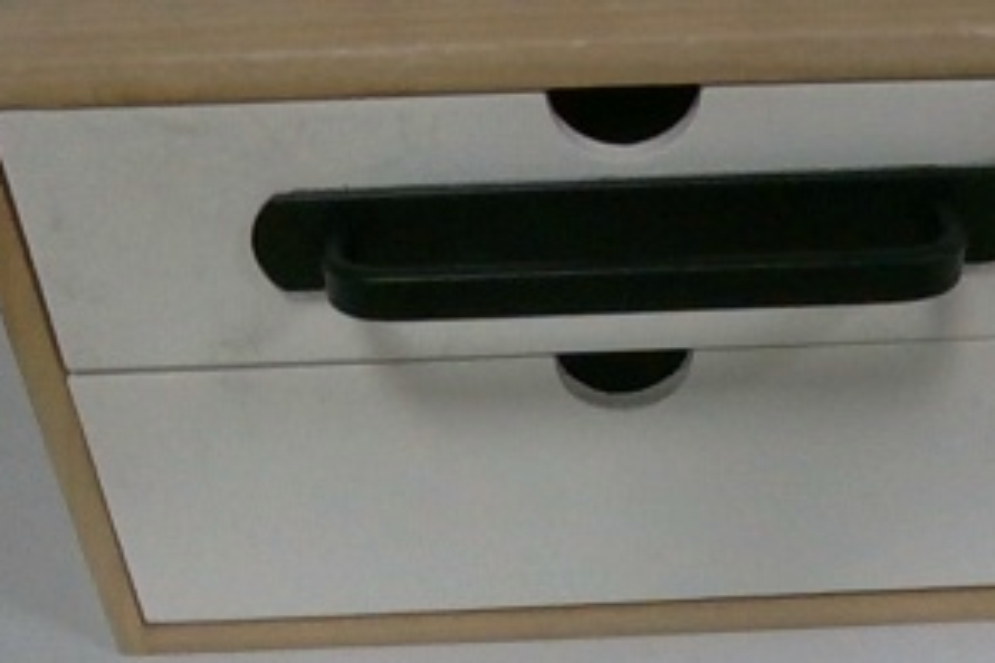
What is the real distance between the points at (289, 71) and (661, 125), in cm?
9.6
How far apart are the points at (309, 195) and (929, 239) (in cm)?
16.1
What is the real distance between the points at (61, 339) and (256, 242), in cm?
7.0
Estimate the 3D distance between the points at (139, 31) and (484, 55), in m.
0.090
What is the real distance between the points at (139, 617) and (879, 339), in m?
0.256
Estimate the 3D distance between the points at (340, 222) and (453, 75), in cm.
4.9
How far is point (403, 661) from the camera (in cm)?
43.6
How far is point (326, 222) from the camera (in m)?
0.339
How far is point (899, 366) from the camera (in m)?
0.382
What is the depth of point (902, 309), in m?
0.369
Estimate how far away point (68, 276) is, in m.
0.354
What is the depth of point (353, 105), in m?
0.332
